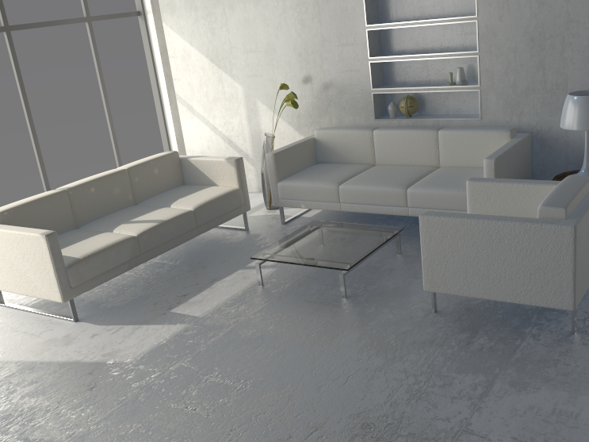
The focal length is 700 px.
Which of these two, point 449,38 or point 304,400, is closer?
point 304,400

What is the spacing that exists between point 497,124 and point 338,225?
151cm

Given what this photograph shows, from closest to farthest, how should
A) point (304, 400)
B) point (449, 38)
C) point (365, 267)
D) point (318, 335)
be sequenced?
point (304, 400) < point (318, 335) < point (365, 267) < point (449, 38)

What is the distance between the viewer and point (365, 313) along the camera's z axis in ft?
13.0

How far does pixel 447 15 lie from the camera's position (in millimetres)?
5512

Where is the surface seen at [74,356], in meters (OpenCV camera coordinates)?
(-1.22, 0.75, 3.94)

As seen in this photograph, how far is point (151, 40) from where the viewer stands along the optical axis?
8060 mm

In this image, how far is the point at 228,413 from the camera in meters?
3.17

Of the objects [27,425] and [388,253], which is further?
[388,253]

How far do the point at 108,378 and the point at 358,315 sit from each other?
1.39 m

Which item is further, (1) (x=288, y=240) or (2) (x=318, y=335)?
(1) (x=288, y=240)

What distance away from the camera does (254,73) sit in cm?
646

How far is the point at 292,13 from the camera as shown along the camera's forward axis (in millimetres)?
6049

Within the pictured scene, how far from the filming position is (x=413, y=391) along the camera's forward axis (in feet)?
10.3

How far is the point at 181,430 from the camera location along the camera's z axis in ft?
10.1

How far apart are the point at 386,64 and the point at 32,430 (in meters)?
4.03

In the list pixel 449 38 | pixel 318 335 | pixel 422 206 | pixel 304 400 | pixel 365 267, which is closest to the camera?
pixel 304 400

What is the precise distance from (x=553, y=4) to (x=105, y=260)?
3480mm

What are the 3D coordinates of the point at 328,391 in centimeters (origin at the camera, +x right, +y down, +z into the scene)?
(16, 79, 323)

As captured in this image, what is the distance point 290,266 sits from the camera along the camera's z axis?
4.84 metres

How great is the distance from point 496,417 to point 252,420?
1.06 metres

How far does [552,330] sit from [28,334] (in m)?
3.03

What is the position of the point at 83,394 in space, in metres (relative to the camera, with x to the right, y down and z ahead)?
(-1.05, 0.86, 3.51)
